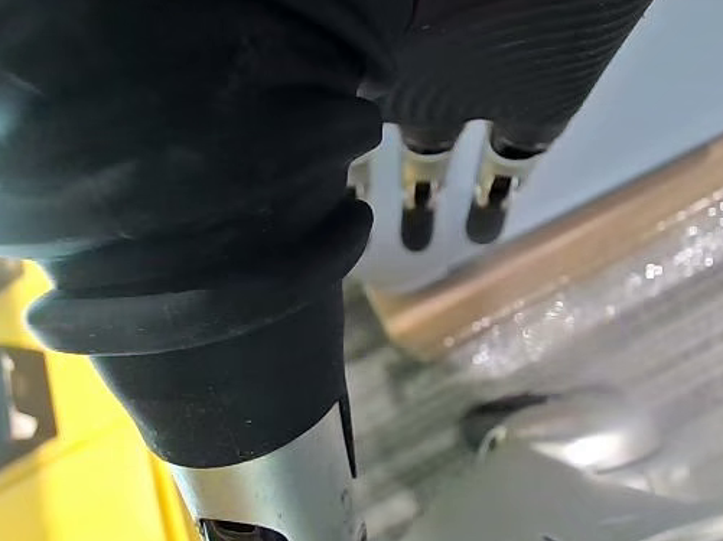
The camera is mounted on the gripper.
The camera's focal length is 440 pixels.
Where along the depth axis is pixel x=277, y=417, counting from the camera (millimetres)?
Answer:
75 mm
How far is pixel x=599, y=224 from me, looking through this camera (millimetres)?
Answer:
440 mm
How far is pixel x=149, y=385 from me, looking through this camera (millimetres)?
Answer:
69 mm
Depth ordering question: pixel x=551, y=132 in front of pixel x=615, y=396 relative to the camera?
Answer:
Yes
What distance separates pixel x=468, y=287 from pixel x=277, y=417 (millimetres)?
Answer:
398 mm
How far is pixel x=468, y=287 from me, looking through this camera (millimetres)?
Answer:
453 mm
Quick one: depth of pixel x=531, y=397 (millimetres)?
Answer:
525 mm
